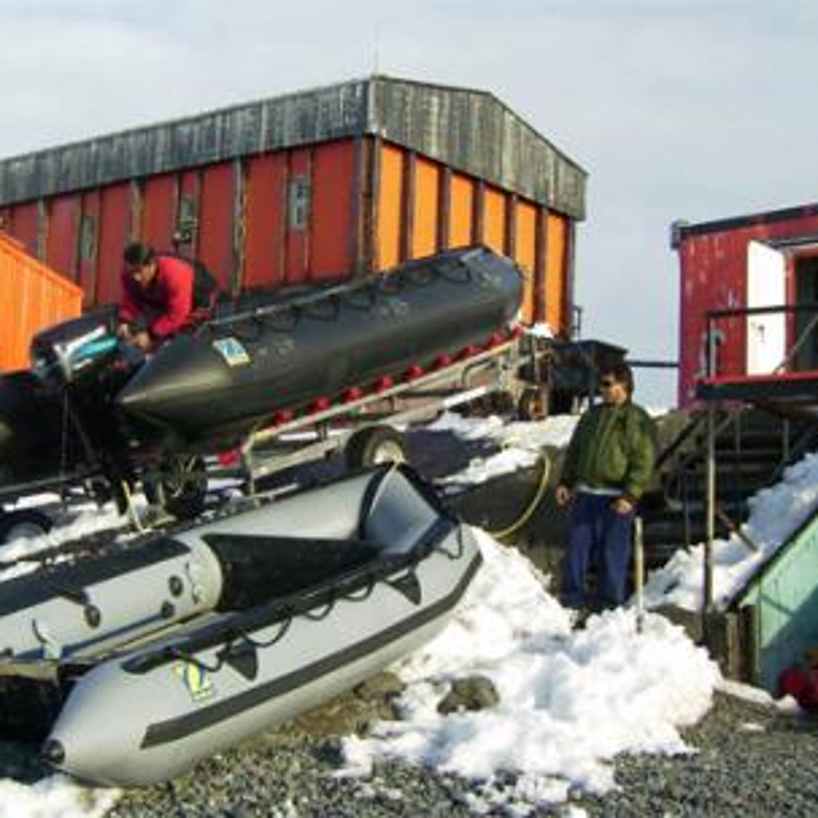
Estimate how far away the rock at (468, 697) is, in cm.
584.0
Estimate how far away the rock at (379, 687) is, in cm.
607.0
